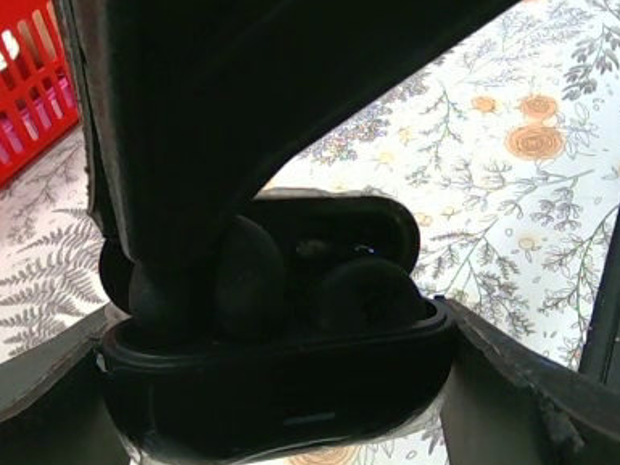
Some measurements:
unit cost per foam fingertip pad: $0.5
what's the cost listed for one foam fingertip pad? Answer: $0.5 per pad
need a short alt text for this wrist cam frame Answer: A gripper reaches into an open black earbud case on a botanical-print surface.
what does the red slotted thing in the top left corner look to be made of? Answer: It looks like plastic.
10 centimeters: is pixel (184, 66) farther than that from the camera? (yes/no) Answer: No
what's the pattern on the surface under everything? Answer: It has line-drawn ferns and leafy sprigs with some orange flowers on a pale background.
